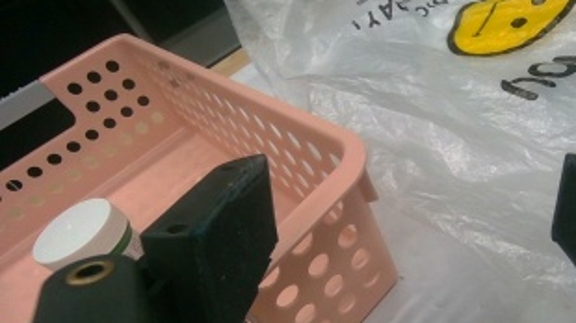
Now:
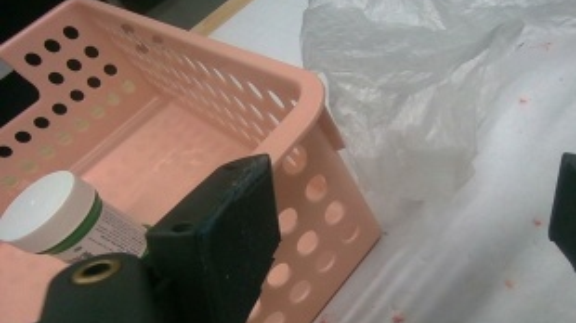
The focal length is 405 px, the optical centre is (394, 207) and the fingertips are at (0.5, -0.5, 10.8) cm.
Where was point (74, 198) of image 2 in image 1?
[109, 225]
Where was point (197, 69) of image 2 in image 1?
[223, 106]
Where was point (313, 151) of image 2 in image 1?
[348, 203]
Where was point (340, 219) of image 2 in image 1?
[365, 265]
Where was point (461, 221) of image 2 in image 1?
[476, 272]
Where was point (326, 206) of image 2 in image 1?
[353, 252]
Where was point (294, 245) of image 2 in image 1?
[322, 287]
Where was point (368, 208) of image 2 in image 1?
[389, 254]
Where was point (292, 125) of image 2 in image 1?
[336, 183]
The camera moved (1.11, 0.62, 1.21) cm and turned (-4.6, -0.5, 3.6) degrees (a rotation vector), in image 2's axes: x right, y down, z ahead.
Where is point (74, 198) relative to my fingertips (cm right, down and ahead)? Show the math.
Same point in image 1: (109, 225)
Lens distortion: small
With the camera's turn undone = (109, 225) rotated by (4.6, 0.5, -3.6) degrees = (115, 210)
Parallax in x = 115 - 74 = 41 px
Pixels from centre = 115 - 394 = -279 px
Depth = (focal length * move right - pixels from centre * move ahead) / parallax = (405 * 1.11 - (-279) * 1.21) / 41 = (449.55 - (-337.59)) / 41 = 787.14 / 41 = 19.2 cm
Right of the camera ≈ -15.4 cm
Down from the camera ≈ -0.4 cm
From the fingertips = (right, down, depth) - fingertips = (-15.4, -0.4, 19.2) - (0.5, -0.5, 10.8) = (-15.9, 0.1, 8.4) cm
Between the fingers? no
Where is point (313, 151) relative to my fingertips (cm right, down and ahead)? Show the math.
Same point in image 1: (348, 203)
Lens distortion: small
With the camera's turn undone = (348, 203) rotated by (4.6, 0.5, -3.6) degrees = (350, 173)
Parallax in x = 350 - 313 = 37 px
Pixels from centre = 350 - 394 = -44 px
Depth = (focal length * move right - pixels from centre * move ahead) / parallax = (405 * 1.11 - (-44) * 1.21) / 37 = (449.55 - (-53.24)) / 37 = 502.79 / 37 = 13.6 cm
Right of the camera = (x - centre x) * depth / focal length = (313 - 394) * 13.6 / 405 = -2.7 cm
Down from the camera = (y - centre y) * depth / focal length = (151 - 207) * 13.6 / 405 = -1.9 cm
From the fingertips = (right, down, depth) - fingertips = (-2.7, -1.9, 13.6) - (0.5, -0.5, 10.8) = (-3.2, -1.4, 2.8) cm
Between the fingers? no
